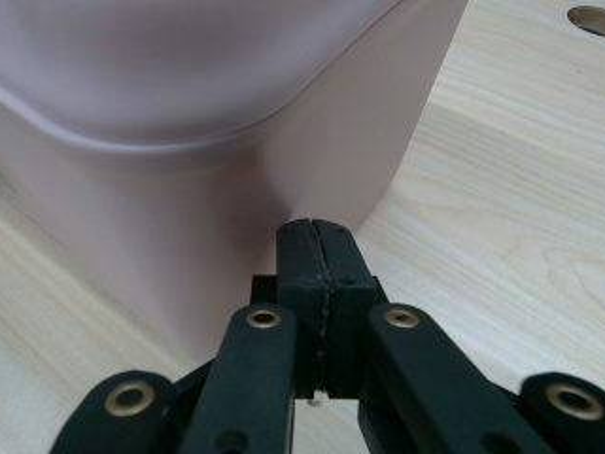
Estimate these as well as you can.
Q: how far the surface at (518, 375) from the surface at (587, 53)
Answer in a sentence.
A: It's about 27.0 cm.
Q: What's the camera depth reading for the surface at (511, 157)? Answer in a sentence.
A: The depth is 24.7 cm.
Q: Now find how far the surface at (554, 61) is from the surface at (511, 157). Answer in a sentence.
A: It's about 12.0 cm.
